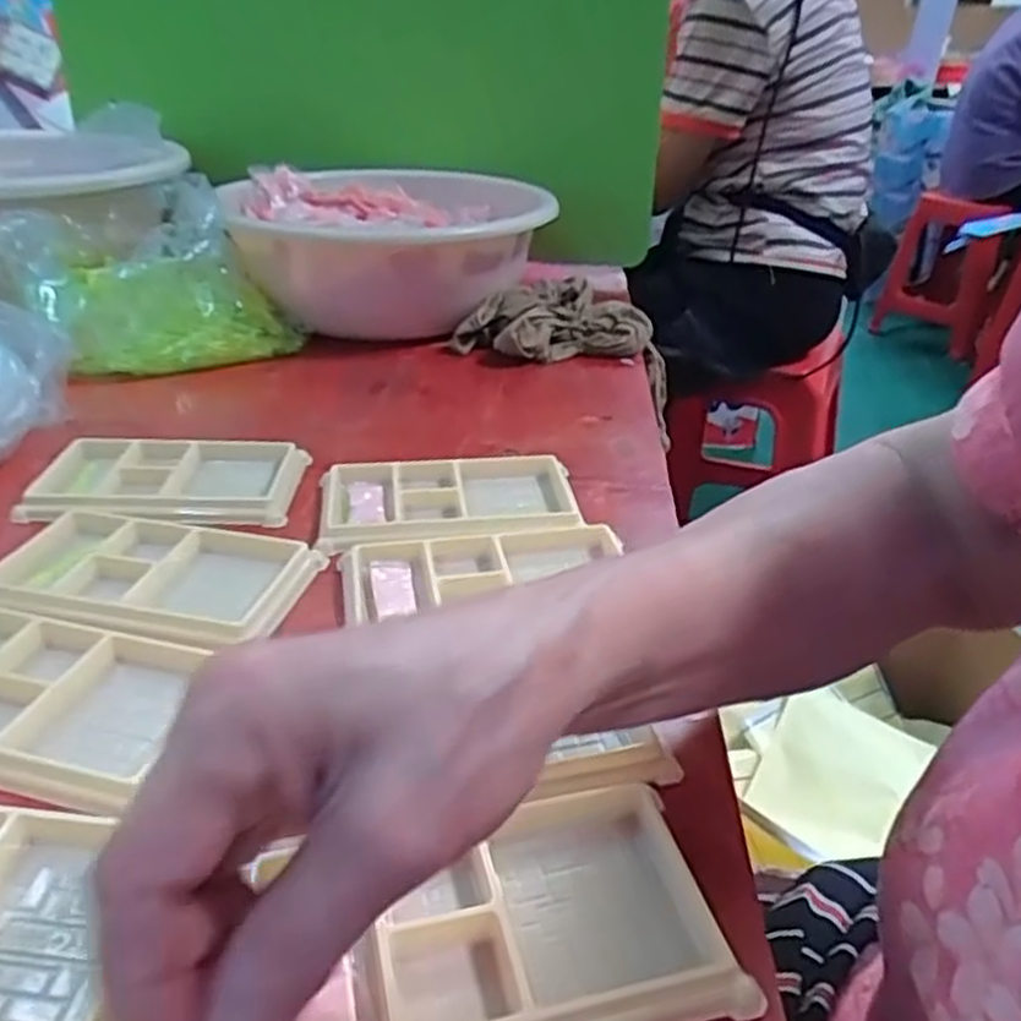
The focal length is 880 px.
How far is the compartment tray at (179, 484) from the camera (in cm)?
47.1
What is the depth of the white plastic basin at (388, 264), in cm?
73.8
